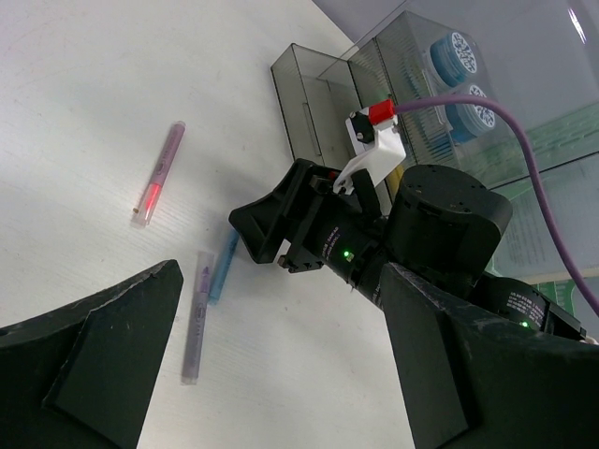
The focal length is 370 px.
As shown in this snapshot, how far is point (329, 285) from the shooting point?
458 millimetres

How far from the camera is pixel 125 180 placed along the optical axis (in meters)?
0.337

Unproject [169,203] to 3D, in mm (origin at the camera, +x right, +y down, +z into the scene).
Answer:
(-120, -24, 358)

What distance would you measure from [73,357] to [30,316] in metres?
0.240

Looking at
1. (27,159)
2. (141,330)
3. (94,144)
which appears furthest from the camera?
(94,144)

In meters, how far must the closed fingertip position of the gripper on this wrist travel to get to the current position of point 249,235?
0.212

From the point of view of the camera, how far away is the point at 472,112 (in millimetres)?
439

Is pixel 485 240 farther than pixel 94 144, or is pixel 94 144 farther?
pixel 94 144

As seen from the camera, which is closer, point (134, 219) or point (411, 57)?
point (134, 219)

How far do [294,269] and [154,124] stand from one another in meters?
0.204

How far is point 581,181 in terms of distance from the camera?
577 millimetres

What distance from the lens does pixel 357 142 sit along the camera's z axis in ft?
1.000

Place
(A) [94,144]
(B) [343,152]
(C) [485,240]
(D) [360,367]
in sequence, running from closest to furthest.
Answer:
(C) [485,240] → (A) [94,144] → (D) [360,367] → (B) [343,152]

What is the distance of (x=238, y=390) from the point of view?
348mm

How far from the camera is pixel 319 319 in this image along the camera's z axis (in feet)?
1.421

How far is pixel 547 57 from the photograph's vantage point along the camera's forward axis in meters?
0.599

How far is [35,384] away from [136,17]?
43.1cm

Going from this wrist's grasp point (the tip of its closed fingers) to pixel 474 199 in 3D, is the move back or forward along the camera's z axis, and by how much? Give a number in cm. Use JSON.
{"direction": "forward", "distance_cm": 7.6}

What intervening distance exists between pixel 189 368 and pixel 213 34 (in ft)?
1.276

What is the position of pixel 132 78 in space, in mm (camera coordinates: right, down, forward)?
(-162, -152, 370)

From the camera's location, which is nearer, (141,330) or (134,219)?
(141,330)

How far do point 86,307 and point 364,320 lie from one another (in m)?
0.425

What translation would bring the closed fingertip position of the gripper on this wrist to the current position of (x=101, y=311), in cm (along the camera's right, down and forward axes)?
(-4.3, 0.4, -5.8)

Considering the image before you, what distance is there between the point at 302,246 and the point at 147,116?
20.7 centimetres

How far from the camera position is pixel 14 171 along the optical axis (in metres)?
0.285

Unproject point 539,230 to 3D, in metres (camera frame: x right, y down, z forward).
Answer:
(0.405, 0.004, 0.596)

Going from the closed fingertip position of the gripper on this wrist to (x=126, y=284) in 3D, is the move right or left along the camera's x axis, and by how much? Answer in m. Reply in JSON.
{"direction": "left", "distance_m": 0.046}
